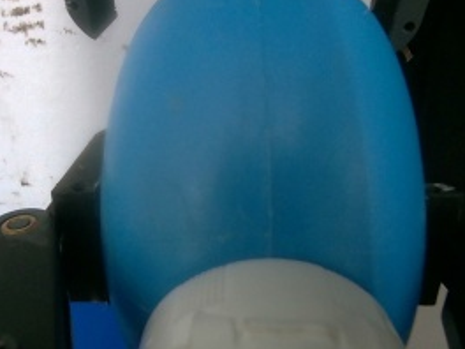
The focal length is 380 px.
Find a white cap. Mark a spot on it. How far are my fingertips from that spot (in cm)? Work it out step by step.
Where the fingertips would meet: at (233, 164), depth ≈ 11.4 cm
White cap: at (259, 304), depth ≈ 5.2 cm
Ahead = object depth - fingertip depth = 5.2 - 11.4 = -6.2 cm
Right of the fingertips ≈ -0.2 cm
Down from the fingertips ≈ 1.5 cm
Distance = sqrt(ahead^2 + right^2 + down^2) = sqrt((-6.2)^2 + (-0.2)^2 + 1.5^2) = 6.4 cm
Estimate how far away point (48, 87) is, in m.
0.285
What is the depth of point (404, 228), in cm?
6.6
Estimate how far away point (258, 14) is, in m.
0.073
